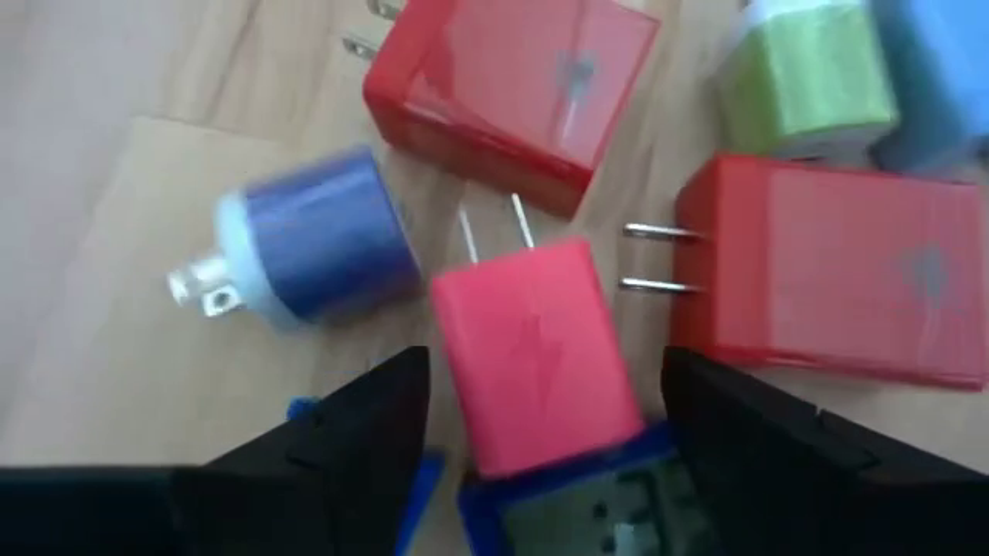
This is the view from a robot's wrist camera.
> Which way should the light blue block at (932, 30) slide to get farther from the centre of the photo, right or left?
Right
> If I tell the robot to shift its gripper leftward in the camera frame, will that help it reach the light blue block at (932, 30)?
No
